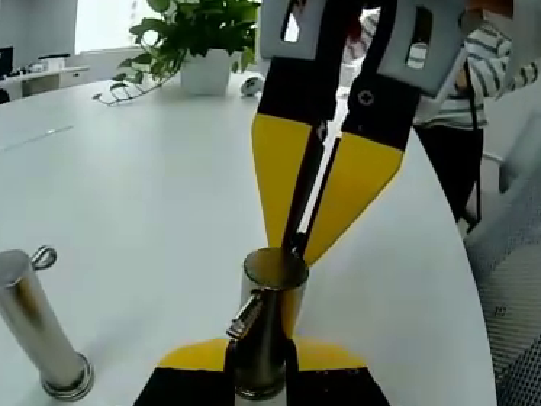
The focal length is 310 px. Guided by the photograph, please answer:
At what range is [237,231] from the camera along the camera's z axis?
22.3 centimetres

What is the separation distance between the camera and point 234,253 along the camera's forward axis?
0.653ft

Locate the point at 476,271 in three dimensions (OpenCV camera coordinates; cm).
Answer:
(18.0, 5.9, 21.9)

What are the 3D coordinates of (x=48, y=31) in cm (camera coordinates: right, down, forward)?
(-333.2, -265.5, 320.4)

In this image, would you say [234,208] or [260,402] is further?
[234,208]

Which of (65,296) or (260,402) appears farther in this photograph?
(65,296)

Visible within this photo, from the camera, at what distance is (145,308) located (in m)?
0.145

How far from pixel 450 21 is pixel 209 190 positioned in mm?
235

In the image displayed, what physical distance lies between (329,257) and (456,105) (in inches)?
30.97

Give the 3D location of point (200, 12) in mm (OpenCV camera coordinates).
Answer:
(-161, -457, 618)

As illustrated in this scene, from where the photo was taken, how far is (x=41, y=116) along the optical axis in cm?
50.6

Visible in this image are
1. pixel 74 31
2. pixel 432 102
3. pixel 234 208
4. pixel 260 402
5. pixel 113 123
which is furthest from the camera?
pixel 74 31

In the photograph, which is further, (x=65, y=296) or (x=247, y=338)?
(x=65, y=296)

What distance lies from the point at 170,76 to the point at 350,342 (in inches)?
29.09

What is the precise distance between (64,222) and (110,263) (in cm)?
6.9

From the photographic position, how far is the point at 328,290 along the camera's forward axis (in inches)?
6.95

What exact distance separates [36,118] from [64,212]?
1.533 feet

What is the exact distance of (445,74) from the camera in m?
0.082

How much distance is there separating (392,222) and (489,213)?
4.07 inches

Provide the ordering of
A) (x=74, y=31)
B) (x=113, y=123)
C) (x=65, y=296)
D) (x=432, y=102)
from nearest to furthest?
(x=432, y=102) → (x=65, y=296) → (x=113, y=123) → (x=74, y=31)

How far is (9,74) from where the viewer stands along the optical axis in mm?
2266

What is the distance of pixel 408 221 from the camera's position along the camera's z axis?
0.889ft

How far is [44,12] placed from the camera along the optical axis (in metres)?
3.111
